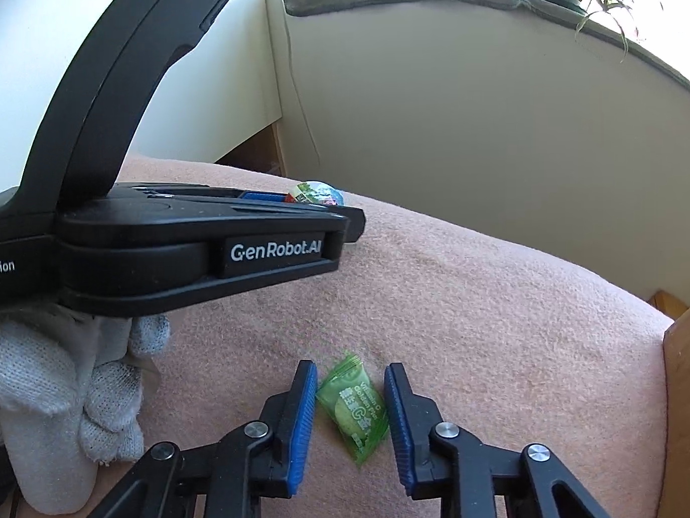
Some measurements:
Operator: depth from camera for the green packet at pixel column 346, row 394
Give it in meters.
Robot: About 0.116 m.
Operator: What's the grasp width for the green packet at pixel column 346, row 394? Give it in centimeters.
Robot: It's about 2.0 cm across.
